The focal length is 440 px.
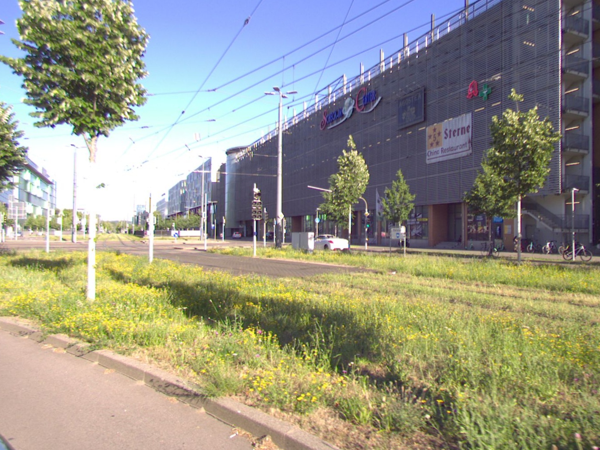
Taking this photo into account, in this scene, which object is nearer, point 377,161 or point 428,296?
point 428,296

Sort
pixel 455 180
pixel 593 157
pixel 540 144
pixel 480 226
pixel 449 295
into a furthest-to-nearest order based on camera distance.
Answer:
pixel 455 180 → pixel 480 226 → pixel 593 157 → pixel 540 144 → pixel 449 295

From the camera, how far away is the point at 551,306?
920 centimetres

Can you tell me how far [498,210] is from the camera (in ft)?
96.9

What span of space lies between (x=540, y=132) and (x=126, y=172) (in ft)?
84.1

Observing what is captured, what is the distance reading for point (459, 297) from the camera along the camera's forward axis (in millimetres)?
10595

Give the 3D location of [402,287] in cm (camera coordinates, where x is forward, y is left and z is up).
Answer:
(1245, -296, -175)

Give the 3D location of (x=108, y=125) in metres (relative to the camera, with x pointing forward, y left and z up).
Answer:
(8.58, 3.52, 1.81)

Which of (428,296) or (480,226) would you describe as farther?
(480,226)

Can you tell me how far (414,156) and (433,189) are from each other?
17.0 feet

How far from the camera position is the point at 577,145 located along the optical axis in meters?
33.0

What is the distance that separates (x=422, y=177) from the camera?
1922 inches

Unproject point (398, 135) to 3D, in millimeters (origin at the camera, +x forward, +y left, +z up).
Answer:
(52607, -12075, 10607)

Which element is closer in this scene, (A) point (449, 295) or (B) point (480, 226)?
(A) point (449, 295)

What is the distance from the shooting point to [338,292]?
11.8 m

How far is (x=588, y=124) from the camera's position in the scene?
3375 centimetres

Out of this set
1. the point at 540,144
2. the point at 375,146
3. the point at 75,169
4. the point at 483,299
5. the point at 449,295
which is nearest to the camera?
the point at 483,299

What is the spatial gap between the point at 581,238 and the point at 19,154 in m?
36.6

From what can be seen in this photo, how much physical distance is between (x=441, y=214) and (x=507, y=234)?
35.0 feet

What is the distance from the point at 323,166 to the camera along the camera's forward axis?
72.6 metres

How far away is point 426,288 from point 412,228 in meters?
39.8

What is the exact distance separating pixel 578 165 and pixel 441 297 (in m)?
31.4

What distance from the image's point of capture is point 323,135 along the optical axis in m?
77.6
